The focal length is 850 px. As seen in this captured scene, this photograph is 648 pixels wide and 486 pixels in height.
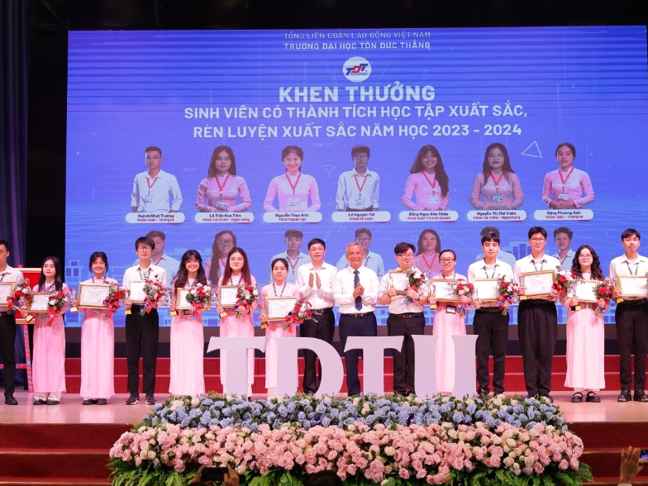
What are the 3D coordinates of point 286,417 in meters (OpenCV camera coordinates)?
(-0.26, 1.19, 5.84)

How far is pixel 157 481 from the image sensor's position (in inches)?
219

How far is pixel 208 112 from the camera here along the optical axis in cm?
1036

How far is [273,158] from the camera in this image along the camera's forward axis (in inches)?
404

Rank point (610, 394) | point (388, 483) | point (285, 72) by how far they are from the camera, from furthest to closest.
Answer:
1. point (285, 72)
2. point (610, 394)
3. point (388, 483)

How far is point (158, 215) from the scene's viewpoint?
402 inches

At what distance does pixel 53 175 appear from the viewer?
34.2ft

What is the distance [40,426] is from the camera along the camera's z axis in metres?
6.35

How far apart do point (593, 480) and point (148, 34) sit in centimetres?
750

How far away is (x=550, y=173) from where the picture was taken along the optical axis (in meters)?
10.1

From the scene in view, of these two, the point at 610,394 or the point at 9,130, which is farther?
the point at 9,130

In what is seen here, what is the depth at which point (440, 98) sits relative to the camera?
10255 millimetres

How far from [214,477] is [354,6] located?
6777 millimetres

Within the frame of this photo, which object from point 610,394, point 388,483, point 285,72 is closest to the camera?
point 388,483

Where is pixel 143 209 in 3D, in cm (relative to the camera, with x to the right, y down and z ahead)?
(-215, -40, 1024)

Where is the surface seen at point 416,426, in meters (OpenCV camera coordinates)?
(0.61, 1.20, 5.55)

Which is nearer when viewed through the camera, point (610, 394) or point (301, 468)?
point (301, 468)

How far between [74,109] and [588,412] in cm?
694

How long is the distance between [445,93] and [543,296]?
343cm

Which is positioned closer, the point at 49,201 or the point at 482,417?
the point at 482,417

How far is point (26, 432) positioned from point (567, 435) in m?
3.87

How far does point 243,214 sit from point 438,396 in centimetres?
473

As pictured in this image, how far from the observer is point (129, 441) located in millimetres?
5733
